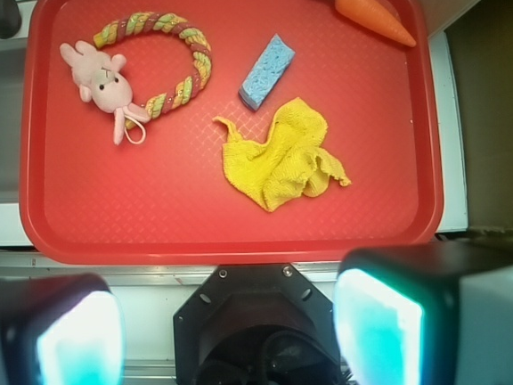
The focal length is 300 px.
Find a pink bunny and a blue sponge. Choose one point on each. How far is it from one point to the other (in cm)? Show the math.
Pink bunny: pixel (104, 85), depth ≈ 24.5 cm
Blue sponge: pixel (268, 69), depth ≈ 27.0 cm
Offset across the image ≈ 14.4 cm
Depth offset = 27.0 - 24.5 = 2.5 cm
Total distance = sqrt(offset across the image^2 + depth offset^2) = sqrt(14.4^2 + 2.5^2) = 14.6 cm
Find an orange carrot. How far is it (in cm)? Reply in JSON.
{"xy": [366, 7], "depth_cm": 27.9}
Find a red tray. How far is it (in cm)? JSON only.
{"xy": [229, 228], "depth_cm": 27.9}
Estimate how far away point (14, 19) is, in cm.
28.5
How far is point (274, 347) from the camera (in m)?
0.191
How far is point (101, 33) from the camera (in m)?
0.274
